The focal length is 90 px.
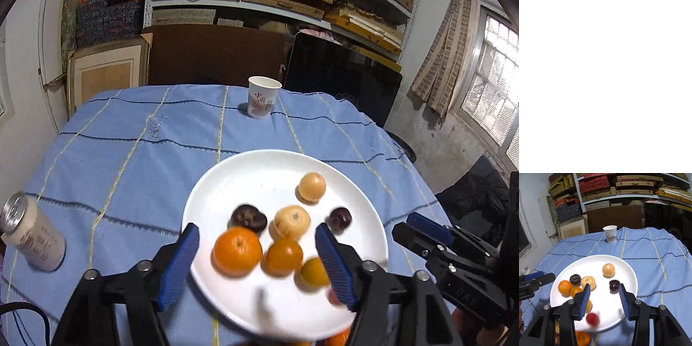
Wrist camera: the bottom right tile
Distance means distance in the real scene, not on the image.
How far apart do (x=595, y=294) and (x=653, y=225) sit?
1.174m

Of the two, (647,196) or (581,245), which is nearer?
(581,245)

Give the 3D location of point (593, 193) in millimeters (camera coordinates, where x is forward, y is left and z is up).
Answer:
(975, 172, 970)

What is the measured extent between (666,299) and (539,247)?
160.9 cm

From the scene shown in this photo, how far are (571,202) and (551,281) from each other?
5.669 ft

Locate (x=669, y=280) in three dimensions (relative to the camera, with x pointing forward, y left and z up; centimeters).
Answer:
(20.3, -19.7, -6.1)

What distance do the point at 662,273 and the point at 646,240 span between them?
0.799 feet

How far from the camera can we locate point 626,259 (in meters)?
0.327

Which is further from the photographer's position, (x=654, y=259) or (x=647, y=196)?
(x=647, y=196)

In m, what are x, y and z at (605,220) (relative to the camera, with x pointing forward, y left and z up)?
(1.193, 0.004, 0.583)

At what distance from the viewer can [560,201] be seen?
118.2 cm

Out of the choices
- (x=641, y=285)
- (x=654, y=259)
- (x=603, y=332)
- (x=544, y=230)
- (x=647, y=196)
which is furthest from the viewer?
(x=544, y=230)

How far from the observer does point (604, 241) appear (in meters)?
0.485

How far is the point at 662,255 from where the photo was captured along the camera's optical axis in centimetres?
29.4

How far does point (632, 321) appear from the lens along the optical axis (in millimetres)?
146

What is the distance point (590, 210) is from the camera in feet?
3.801

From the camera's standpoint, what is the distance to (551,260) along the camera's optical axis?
0.430m

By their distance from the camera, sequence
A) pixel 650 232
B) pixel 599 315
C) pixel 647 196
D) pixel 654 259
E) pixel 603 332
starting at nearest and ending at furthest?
pixel 603 332
pixel 599 315
pixel 654 259
pixel 650 232
pixel 647 196

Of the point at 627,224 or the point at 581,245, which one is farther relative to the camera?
the point at 627,224

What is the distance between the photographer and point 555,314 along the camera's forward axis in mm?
58

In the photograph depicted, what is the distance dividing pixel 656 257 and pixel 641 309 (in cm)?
29.6

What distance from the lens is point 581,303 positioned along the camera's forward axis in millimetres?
75

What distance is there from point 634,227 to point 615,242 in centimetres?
86.7
